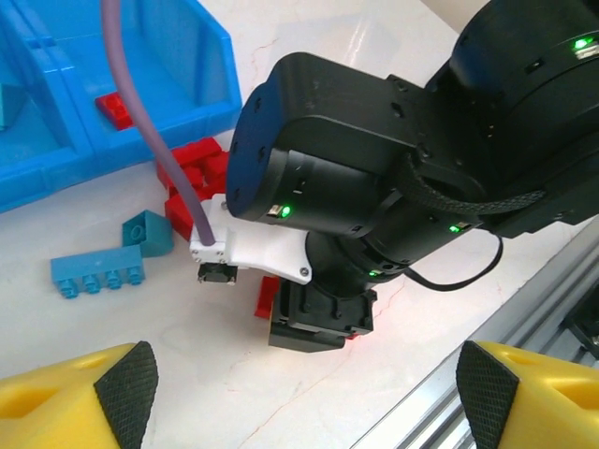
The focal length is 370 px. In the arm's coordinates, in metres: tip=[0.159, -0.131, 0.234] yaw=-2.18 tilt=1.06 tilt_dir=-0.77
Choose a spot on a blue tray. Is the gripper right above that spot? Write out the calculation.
Blue tray: pixel (61, 65)
Spot straight below the gripper: (224, 431)
Offset right in the image ≈ -0.157 m
Offset up in the image ≈ 0.229 m
Image right, in the arm's axes = (cos(yaw), sin(yaw)) = (cos(-2.18), sin(-2.18)) = (-0.572, -0.820)
Image up, in the arm's axes = (-sin(yaw), cos(yaw)) = (0.820, -0.572)
Move = offset right × image right + offset up × image up = -0.157 × (-0.572, -0.820) + 0.229 × (0.820, -0.572) = (0.278, -0.002) m
Target = tip + move = (0.159, -0.131) + (0.278, -0.002) = (0.437, -0.133) m
Distance to move = √(0.278² + (-0.002)²) = 0.278 m
Lined up (within 0.02 m)? 0.278 ≥ 0.02, so no
